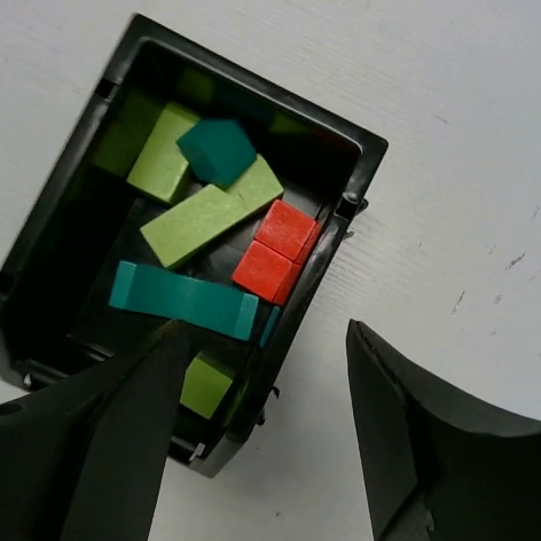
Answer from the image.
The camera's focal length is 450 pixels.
<question>Output the position of the teal bar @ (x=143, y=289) relative to the camera: x, y, z in millimeters, axes x right, y down, z forward.</question>
<answer>(-75, 4, 239)</answer>
